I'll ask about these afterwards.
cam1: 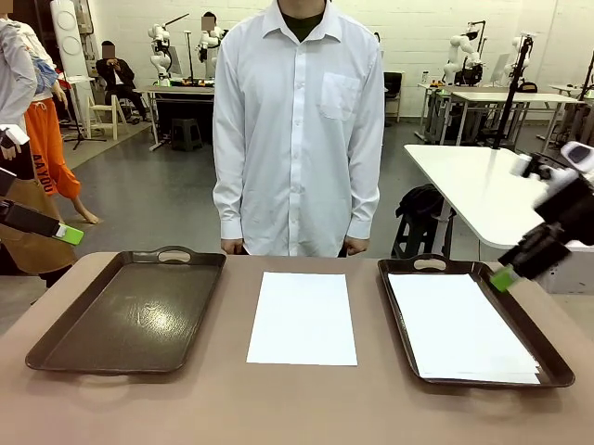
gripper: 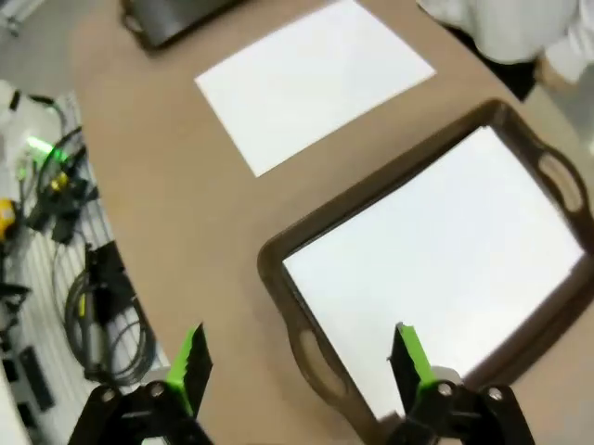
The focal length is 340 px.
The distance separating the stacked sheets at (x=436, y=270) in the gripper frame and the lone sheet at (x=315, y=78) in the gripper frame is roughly 0.301 m.
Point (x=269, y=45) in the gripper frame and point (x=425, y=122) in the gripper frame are 0.266 m apart.
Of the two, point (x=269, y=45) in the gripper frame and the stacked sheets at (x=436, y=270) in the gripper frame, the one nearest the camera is the stacked sheets at (x=436, y=270) in the gripper frame.
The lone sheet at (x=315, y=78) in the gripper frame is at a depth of 0.438 m.
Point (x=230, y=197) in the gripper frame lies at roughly 0.415 m from the camera.
